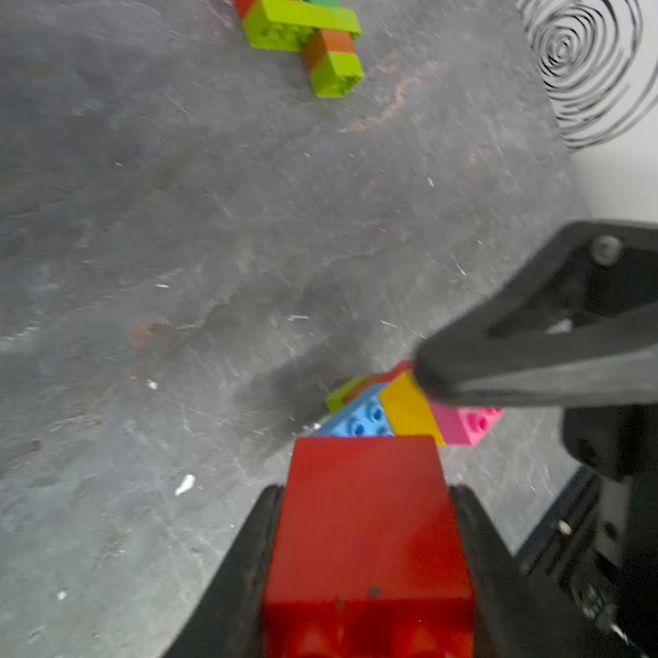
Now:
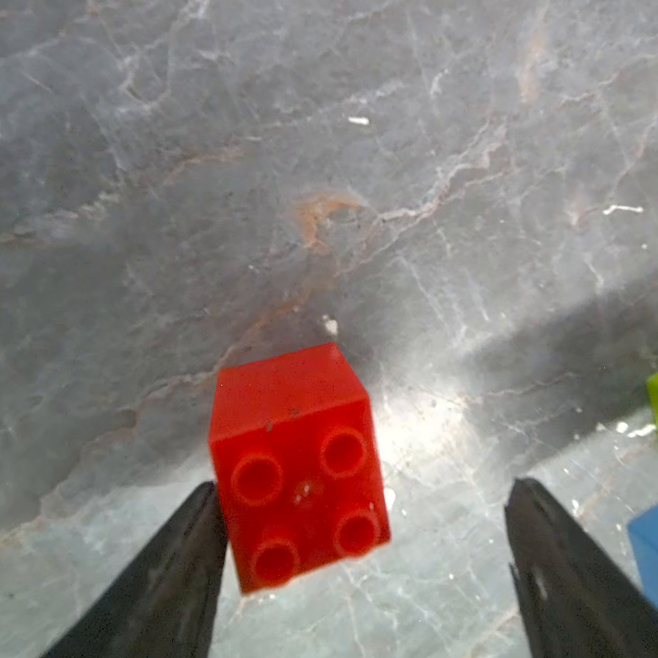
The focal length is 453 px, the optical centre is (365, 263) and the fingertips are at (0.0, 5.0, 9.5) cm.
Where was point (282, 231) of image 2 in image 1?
[125, 339]
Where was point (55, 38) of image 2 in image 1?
[9, 258]
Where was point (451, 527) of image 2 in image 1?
[229, 494]
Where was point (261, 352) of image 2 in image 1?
[114, 402]
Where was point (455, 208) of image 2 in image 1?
[214, 322]
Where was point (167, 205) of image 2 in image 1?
[63, 330]
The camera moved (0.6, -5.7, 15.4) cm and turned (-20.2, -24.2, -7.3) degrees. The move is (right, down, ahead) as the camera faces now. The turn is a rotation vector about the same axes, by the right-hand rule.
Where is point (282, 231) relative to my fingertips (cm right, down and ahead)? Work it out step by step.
Same point in image 1: (125, 339)
Lens distortion: small, but non-square pixels can throw off triangulation
Depth by eye: about 12.0 cm
Right of the camera = (x - centre x) * depth / focal length = (282 - 365) * 12.0 / 453 = -2.2 cm
Down from the camera = (y - centre y) * depth / focal length = (231 - 263) * 12.0 / 453 = -0.8 cm
Offset = (right, down, depth) - fingertips = (-2.2, -0.8, 12.0) - (0.0, 5.0, 9.5) = (-2.2, -5.8, 2.5) cm
Is that point where the fingertips would close? no
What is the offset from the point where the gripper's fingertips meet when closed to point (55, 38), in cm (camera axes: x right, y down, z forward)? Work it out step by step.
Same point in image 1: (9, 258)
Lens distortion: small
With the camera's turn undone = (9, 258) rotated by (20.2, 24.2, 7.3) degrees = (251, 77)
Parallax in x = 251 - 55 = 196 px
Pixels from centre = 251 - 365 = -114 px
Depth = (focal length * move right - pixels from centre * move ahead) / parallax = (453 * 0.6 - (-114) * 15.4) / 196 = (271.8 - (-1755.6)) / 196 = 2027.4 / 196 = 10.3 cm
Right of the camera: about -7.0 cm
Down from the camera: about -4.9 cm
Offset = (right, down, depth) - fingertips = (-7.0, -4.9, 10.3) - (0.0, 5.0, 9.5) = (-7.0, -9.9, 0.8) cm
Is that point where the fingertips would close? no
